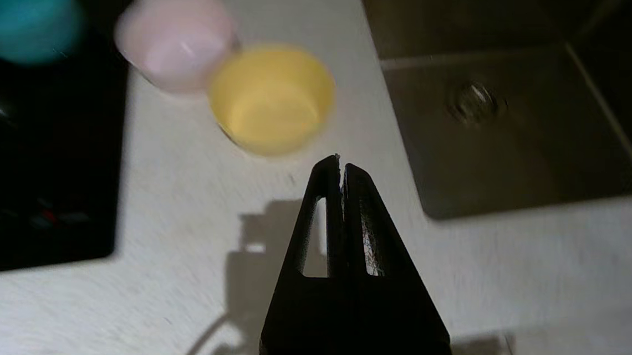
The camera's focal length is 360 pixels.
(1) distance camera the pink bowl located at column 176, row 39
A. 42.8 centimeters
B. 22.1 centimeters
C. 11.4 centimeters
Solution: A. 42.8 centimeters
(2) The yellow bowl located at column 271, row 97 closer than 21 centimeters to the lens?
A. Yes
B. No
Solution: B. No
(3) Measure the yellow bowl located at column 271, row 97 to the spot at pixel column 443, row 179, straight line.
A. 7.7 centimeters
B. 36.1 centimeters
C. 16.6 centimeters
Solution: B. 36.1 centimeters
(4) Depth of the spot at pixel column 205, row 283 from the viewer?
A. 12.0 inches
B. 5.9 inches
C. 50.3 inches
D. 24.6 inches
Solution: A. 12.0 inches
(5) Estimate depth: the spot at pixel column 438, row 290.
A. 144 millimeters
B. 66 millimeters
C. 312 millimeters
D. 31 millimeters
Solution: C. 312 millimeters
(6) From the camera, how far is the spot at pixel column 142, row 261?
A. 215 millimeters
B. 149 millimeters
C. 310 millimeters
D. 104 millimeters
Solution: C. 310 millimeters
